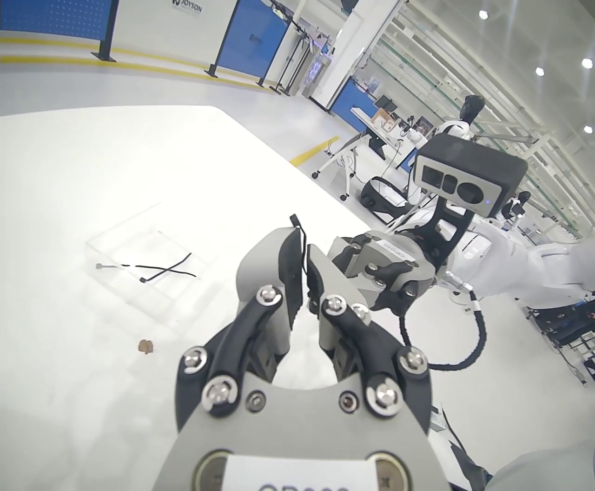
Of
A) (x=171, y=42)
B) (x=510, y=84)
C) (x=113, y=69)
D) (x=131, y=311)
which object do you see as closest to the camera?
(x=131, y=311)

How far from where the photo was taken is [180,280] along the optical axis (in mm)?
252

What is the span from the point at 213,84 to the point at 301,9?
2848 mm

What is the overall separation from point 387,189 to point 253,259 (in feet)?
8.823

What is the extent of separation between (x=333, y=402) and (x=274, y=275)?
0.055 m

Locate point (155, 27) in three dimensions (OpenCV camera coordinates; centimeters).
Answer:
(-148.0, -220.2, 203.8)

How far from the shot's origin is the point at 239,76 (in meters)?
3.592

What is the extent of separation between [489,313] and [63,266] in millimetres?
3793

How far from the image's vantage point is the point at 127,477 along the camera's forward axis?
0.450 feet

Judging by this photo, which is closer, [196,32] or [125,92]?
[125,92]

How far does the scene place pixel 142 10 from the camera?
1830 mm

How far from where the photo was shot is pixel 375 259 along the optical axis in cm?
19.4

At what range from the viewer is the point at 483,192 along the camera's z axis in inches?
5.59

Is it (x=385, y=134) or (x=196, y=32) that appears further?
(x=196, y=32)

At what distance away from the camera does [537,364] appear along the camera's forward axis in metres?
2.424

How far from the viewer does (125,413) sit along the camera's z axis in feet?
0.524

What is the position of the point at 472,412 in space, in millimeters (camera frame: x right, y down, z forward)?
(1209, 1181, 1456)

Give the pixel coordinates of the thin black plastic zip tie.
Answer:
(295, 220)
